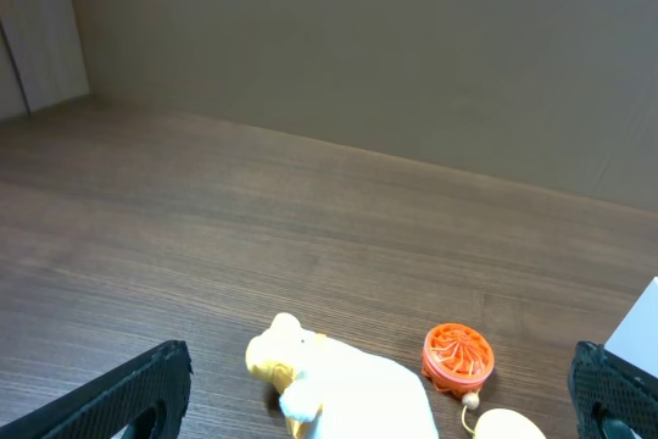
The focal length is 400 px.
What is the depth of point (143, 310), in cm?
30.1
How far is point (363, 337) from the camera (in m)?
0.316
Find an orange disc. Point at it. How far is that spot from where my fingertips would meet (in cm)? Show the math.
Where the fingertips would meet: pixel (378, 360), depth ≈ 9.5 cm
Orange disc: pixel (458, 359), depth ≈ 28.3 cm
Forward = object depth - fingertip depth = 28.3 - 9.5 = 18.8 cm
Right of the fingertips ≈ 5.5 cm
Down from the fingertips ≈ 6.6 cm
Distance = √(forward² + right² + down²) = √(18.8² + 5.5² + 6.6²) = 20.7 cm
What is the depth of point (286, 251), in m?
0.389
